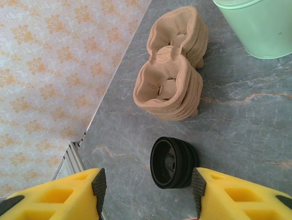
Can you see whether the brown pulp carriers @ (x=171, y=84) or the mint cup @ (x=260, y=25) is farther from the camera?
The brown pulp carriers is deeper.

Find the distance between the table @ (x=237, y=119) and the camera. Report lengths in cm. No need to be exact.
Roughly 31 centimetres from the viewpoint.

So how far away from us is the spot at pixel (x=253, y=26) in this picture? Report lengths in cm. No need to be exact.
I'd estimate 24 centimetres.

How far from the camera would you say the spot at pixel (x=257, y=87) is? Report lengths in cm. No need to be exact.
30 centimetres.

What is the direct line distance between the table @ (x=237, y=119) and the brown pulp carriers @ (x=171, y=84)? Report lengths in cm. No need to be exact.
Best guess: 13 centimetres.

